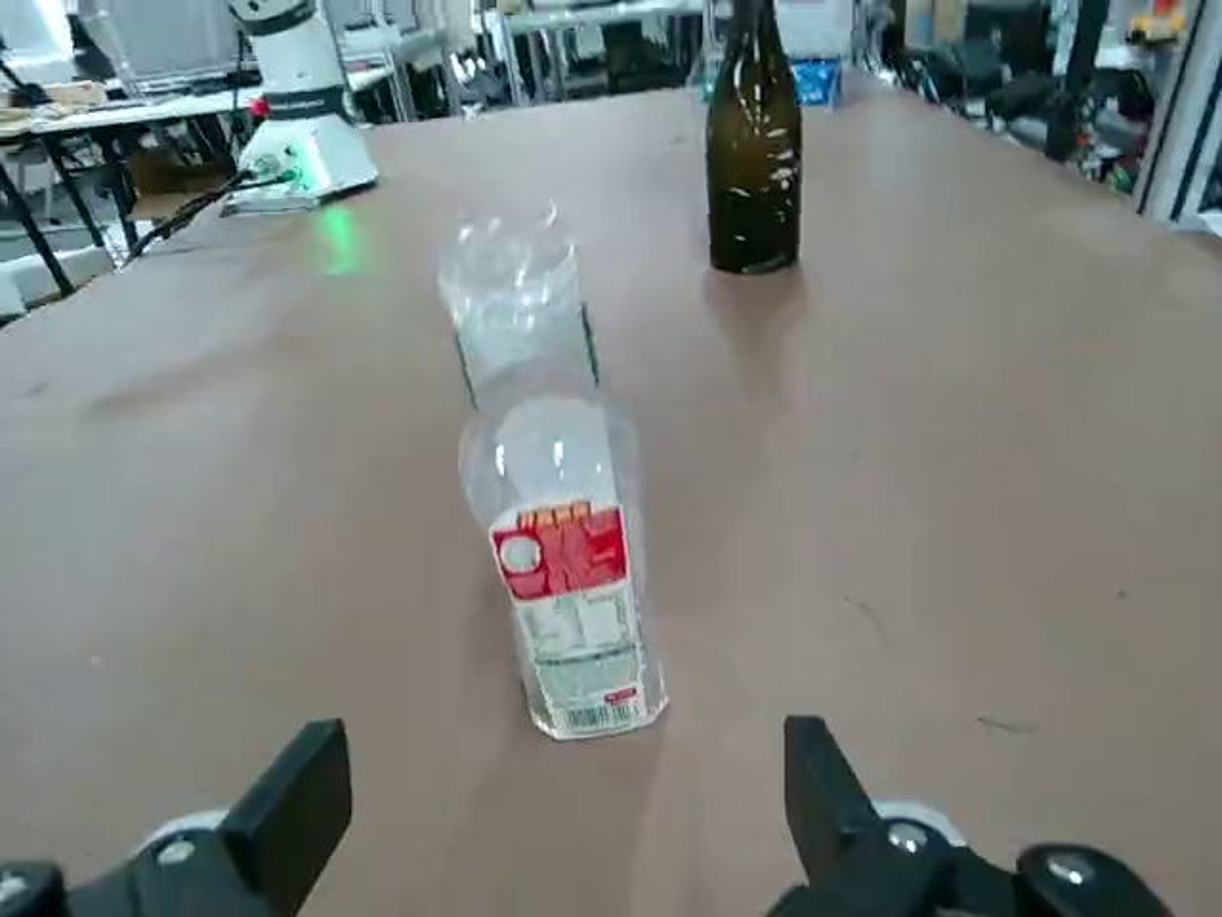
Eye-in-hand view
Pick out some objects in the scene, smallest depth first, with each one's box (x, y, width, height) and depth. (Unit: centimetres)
clear plastic bottle: [460, 365, 208, 374]; 22.4 cm
brown glass bottle: [706, 0, 96, 273]; 61.9 cm

